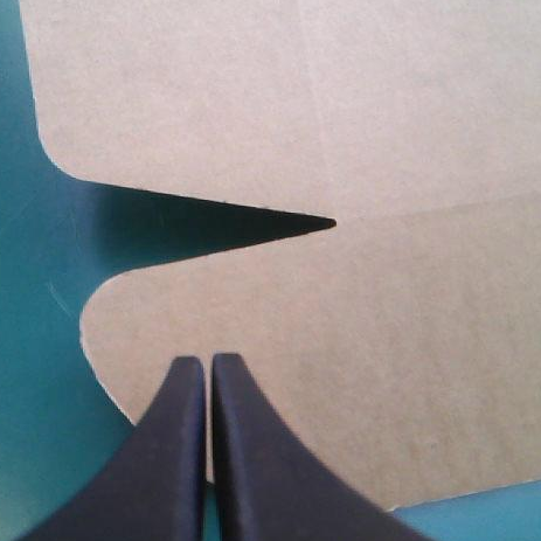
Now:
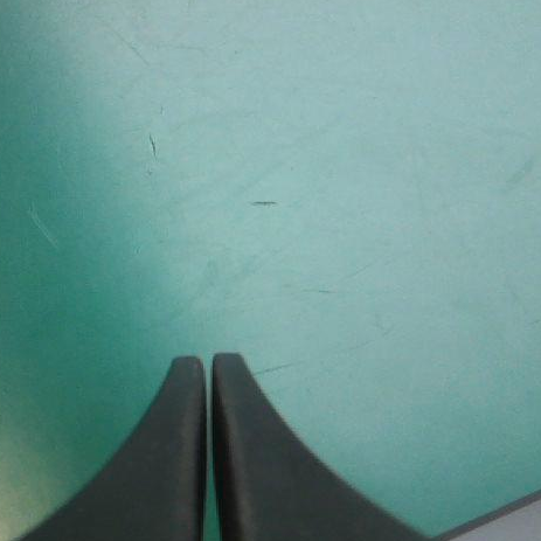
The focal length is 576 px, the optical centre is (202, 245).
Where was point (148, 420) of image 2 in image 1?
on the gripper
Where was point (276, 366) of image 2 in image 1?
hidden
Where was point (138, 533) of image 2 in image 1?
on the gripper
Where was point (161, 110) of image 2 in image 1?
hidden
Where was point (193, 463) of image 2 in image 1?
on the gripper
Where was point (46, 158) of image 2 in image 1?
[63, 232]
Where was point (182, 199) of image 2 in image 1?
hidden
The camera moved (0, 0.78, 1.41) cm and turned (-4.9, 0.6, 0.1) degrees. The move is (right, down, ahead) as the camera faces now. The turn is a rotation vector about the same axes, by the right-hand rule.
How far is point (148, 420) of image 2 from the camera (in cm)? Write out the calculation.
Match in image 1: it moves with the camera, so can't triangulate
Depth by eye ≈ 8.9 cm
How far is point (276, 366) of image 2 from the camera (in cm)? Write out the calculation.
Match in image 1: hidden, so can't triangulate
Depth by eye ≈ 21.0 cm
